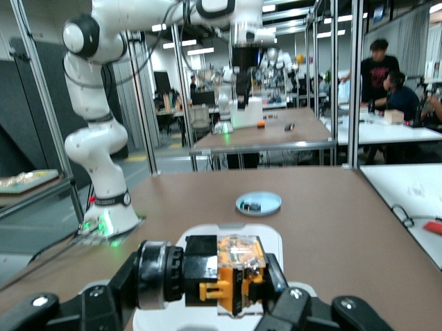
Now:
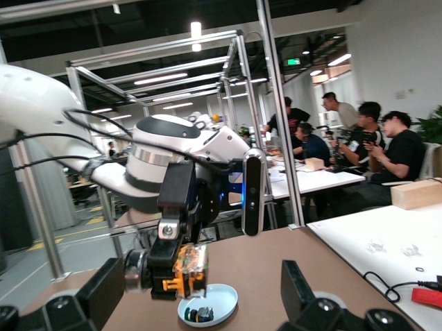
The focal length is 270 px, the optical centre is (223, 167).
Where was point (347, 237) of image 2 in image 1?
[393, 181]
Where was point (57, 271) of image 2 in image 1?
[153, 169]
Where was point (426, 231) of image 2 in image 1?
out of view
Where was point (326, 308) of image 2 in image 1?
on the gripper
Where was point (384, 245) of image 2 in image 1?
[423, 191]
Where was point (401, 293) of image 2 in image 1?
[416, 222]
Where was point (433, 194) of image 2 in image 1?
out of view
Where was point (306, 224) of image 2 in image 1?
[359, 167]
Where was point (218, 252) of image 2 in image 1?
[275, 175]
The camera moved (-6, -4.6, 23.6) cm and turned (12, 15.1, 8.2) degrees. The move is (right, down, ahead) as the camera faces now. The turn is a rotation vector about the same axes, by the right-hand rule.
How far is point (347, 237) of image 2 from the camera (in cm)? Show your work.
In image 1: (393, 181)
Lens distortion: small
With the camera's turn undone = (393, 181) rotated by (-12, -15.1, -8.2) degrees = (313, 216)
Disparity in x = 313 − 347 = -34 px
Pixels from centre = 313 − 223 = 90 px
Depth = (focal length × move right − pixels from centre × move ahead) / disparity = (270 × (-6) − 90 × 23.6) / (-34) = (-1620 − 2124) / (-34) = -3744 / (-34) = 110.1 cm
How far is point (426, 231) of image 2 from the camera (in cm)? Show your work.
In image 1: out of view, so can't triangulate
Estimated depth ≈ 101.9 cm
